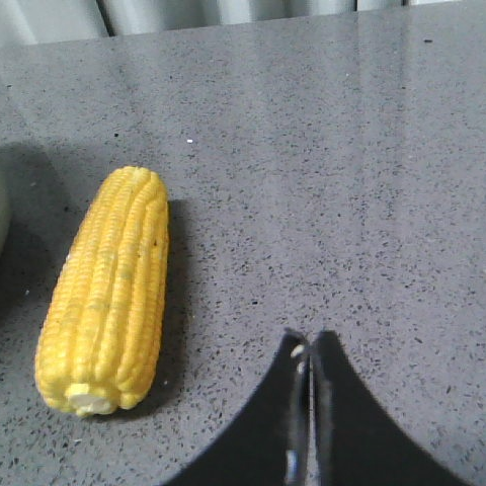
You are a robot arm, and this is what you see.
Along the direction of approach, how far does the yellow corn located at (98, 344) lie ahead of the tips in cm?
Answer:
8.1 cm
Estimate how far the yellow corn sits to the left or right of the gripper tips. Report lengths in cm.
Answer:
left: 8.7 cm
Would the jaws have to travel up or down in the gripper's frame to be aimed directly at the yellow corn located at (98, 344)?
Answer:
down
